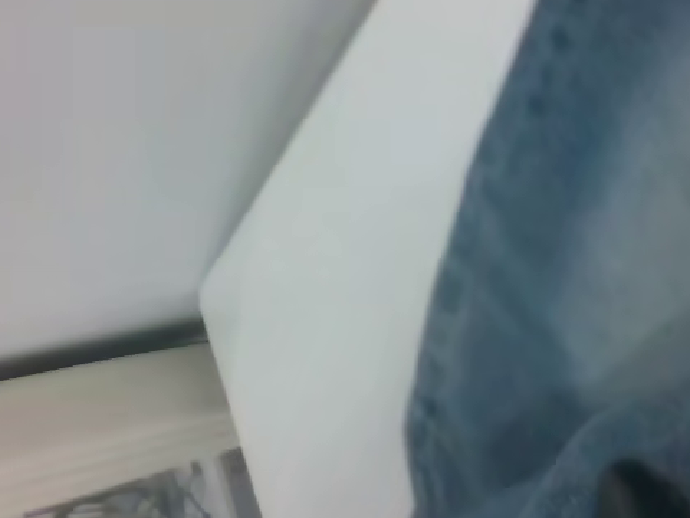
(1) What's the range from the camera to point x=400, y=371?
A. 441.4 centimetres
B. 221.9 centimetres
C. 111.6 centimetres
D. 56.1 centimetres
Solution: D. 56.1 centimetres
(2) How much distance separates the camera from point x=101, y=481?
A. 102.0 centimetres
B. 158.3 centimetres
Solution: A. 102.0 centimetres
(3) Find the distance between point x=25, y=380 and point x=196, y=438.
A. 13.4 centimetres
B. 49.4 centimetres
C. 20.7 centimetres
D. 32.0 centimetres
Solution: C. 20.7 centimetres
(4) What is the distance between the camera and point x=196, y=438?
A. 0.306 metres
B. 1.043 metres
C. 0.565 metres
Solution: B. 1.043 metres
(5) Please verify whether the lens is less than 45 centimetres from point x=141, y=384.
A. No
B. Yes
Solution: A. No
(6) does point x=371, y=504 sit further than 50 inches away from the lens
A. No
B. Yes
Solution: A. No
